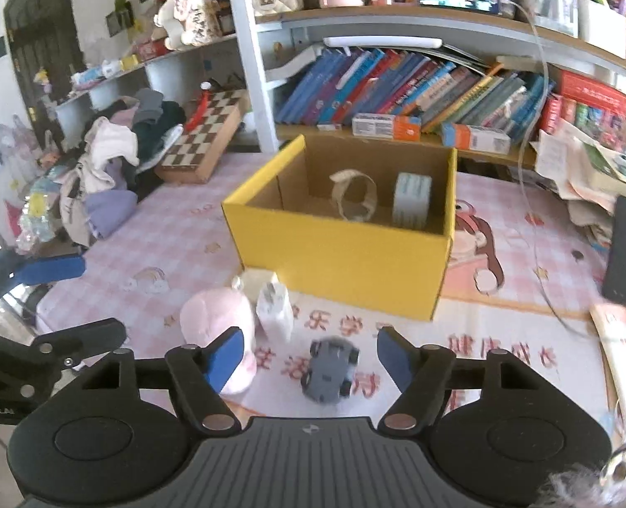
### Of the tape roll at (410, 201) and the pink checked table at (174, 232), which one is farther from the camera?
The pink checked table lies farther out.

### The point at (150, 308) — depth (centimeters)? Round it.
Its depth is about 38 cm.

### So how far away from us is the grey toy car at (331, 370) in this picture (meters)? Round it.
About 0.25 m.

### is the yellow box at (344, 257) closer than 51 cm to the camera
Yes

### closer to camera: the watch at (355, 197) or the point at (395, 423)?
It's the point at (395, 423).

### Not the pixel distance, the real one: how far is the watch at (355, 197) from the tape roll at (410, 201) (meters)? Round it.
Estimated: 0.14 m.

